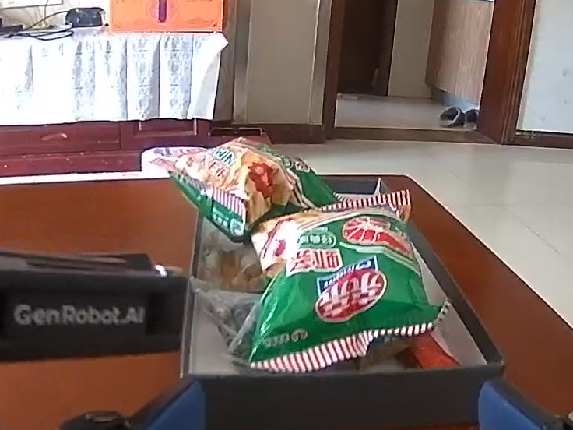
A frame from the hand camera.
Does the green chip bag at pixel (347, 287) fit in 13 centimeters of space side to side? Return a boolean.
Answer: True
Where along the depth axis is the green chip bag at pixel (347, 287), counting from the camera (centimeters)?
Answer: Roughly 30.2 centimeters.
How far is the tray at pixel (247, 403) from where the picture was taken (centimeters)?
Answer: Roughly 28.6 centimeters.
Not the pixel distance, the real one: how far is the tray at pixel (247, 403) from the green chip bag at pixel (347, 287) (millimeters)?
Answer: Roughly 80 millimeters.
